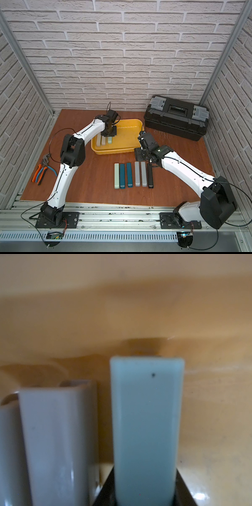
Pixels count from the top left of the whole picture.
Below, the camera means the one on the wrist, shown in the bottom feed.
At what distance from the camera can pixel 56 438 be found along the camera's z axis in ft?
0.233

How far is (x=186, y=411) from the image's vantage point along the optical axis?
0.303ft

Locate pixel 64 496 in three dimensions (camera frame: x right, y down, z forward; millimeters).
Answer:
(-30, 54, 74)

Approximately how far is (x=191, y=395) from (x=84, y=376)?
7.3 centimetres

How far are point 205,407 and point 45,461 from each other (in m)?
0.096

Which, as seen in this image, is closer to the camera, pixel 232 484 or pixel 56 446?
pixel 56 446

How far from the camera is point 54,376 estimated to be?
0.324 feet

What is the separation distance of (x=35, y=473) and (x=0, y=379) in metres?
0.063

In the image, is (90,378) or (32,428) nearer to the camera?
(32,428)

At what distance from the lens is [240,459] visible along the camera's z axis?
0.090 m

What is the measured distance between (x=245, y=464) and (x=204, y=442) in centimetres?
3.4

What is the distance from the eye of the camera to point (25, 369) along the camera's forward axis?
0.099m

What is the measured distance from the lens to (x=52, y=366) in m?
0.097

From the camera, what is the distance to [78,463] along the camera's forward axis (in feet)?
0.239

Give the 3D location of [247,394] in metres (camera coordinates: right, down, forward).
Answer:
(0.082, 0.009, 0.084)

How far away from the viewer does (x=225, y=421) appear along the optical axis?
0.294 ft

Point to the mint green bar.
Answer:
[145, 428]
